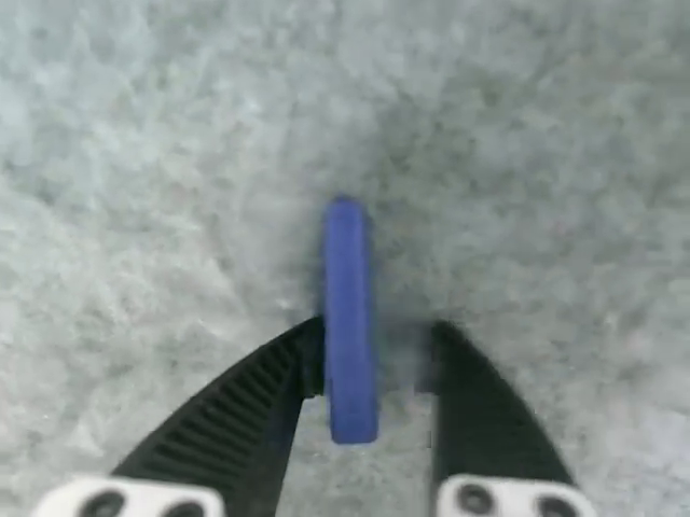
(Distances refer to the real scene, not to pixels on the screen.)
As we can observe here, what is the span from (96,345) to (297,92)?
0.274 feet

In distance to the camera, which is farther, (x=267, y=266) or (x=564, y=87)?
(x=267, y=266)

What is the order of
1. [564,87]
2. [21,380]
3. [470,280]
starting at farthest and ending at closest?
[21,380] > [470,280] > [564,87]

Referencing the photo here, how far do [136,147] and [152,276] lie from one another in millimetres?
30

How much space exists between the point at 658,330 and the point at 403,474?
0.076 meters

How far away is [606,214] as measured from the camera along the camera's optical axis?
94 mm

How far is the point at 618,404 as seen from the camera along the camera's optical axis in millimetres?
118

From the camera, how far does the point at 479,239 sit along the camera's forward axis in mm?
100

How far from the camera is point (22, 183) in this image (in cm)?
10.3

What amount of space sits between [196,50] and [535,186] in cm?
6.6

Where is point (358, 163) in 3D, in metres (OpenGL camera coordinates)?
(0.004, 0.017, -0.094)

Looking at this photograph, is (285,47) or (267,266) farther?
(267,266)

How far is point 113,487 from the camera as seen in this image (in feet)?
0.240

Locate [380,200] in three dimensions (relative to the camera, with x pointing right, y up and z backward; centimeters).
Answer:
(0.8, 1.0, -9.7)

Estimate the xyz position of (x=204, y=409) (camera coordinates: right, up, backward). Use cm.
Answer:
(-2.6, -3.0, -9.3)

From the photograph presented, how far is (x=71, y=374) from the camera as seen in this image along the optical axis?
131mm

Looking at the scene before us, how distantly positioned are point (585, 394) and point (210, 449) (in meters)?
0.087

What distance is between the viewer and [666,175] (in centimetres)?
8.9

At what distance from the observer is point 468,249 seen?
10.1cm

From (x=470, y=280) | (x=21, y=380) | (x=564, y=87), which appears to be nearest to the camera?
(x=564, y=87)

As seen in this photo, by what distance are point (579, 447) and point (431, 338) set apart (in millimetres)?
52

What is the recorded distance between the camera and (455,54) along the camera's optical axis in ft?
0.270

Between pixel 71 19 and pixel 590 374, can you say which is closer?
pixel 71 19
